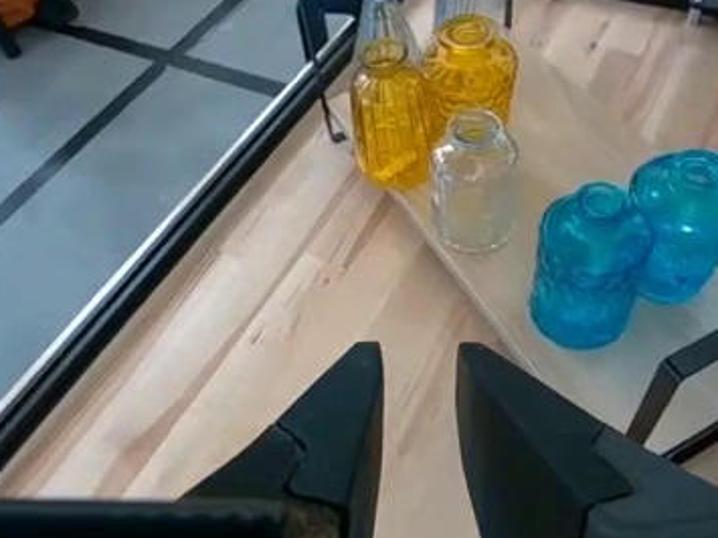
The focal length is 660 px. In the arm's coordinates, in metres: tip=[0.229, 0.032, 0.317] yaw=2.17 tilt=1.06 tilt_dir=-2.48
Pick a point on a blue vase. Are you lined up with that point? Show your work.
Blue vase: at (593, 241)
Going straight down, the gripper lands: below the image
Gap right in the image ~ 0.091 m
Gap up in the image ~ 0.180 m
Image right, in the arm's axes = (cos(yaw), sin(yaw)) = (cos(2.17), sin(2.17)) = (-0.564, 0.826)
Image up, in the arm's axes = (-sin(yaw), cos(yaw)) = (-0.826, -0.564)
Move = gap right * image right + gap up * image up = 0.091 * (-0.564, 0.826) + 0.180 * (-0.826, -0.564) = (-0.200, -0.026) m
New position = tip + move = (0.229, 0.032) + (-0.200, -0.026) = (0.029, 0.006) m
Distance to move = sqrt((-0.200)**2 + (-0.026)**2) = 0.202 m
Lined up (within 0.02 m)? 0.202 >= 0.02, so no
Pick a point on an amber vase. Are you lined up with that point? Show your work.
Amber vase: at (395, 130)
Going straight down, the gripper lands: below the image
Gap right in the image ~ -0.015 m
Gap up in the image ~ 0.335 m
Image right, in the arm's axes = (cos(yaw), sin(yaw)) = (cos(2.17), sin(2.17)) = (-0.564, 0.826)
Image up, in the arm's axes = (-sin(yaw), cos(yaw)) = (-0.826, -0.564)
Move = gap right * image right + gap up * image up = -0.015 * (-0.564, 0.826) + 0.335 * (-0.826, -0.564) = (-0.268, -0.201) m
New position = tip + move = (0.229, 0.032) + (-0.268, -0.201) = (-0.039, -0.169) m
Distance to move = sqrt((-0.268)**2 + (-0.201)**2) = 0.335 m
Lined up (within 0.02 m)? 0.335 >= 0.02, so no
